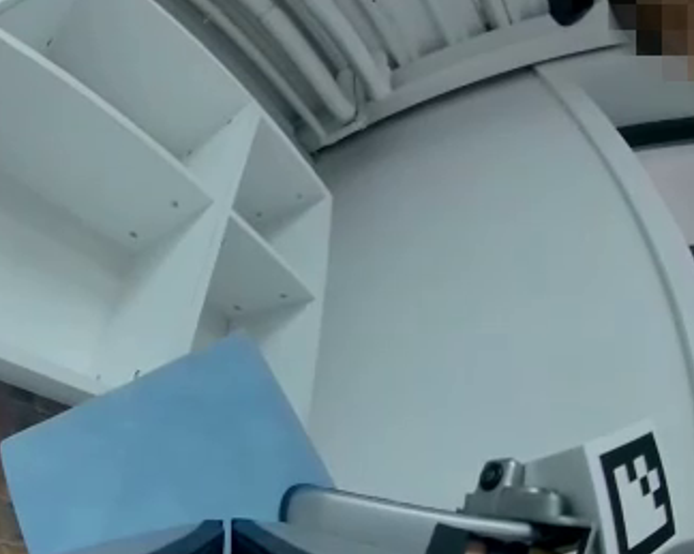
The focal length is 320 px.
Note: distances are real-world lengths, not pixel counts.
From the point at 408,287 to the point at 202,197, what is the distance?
2.283ft

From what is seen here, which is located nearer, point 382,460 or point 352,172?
point 382,460

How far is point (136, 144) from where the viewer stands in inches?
14.32

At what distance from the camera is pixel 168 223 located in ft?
1.575

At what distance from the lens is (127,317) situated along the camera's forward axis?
41.9 centimetres

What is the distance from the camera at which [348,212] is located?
52.24 inches

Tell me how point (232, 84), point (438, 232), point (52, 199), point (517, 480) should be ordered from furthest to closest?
point (438, 232) > point (232, 84) > point (52, 199) > point (517, 480)

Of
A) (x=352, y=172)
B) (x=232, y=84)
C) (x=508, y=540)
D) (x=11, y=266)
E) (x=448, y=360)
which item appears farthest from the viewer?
(x=352, y=172)

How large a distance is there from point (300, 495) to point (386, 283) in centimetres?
94.7

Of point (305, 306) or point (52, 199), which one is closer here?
point (52, 199)

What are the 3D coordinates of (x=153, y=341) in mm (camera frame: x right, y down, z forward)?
(-242, 74, 353)

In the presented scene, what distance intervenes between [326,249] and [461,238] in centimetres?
47.6

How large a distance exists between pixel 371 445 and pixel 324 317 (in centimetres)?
45.2

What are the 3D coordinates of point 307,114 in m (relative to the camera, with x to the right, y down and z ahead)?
(-0.125, -0.646, 1.288)

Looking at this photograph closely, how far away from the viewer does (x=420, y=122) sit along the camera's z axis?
144.6 centimetres

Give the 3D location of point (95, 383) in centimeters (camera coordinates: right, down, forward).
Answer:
(-23.8, 9.5, 23.4)

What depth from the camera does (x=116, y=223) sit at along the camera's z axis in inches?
18.60

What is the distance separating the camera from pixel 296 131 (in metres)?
1.578

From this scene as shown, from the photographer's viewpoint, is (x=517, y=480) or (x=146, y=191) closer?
(x=517, y=480)

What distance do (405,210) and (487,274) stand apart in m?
0.389

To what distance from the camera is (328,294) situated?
1.132 m

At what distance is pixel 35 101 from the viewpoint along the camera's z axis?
0.922 feet

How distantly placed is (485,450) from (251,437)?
712 mm
